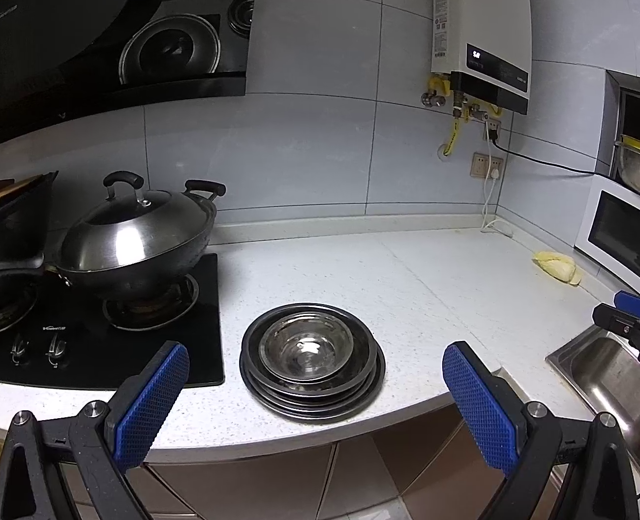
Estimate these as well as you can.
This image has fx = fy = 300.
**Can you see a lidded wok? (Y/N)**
Y

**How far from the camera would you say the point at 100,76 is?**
0.434 meters

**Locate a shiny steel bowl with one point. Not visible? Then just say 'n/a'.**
306,346

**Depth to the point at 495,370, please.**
0.426 meters

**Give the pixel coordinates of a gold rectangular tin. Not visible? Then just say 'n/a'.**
n/a

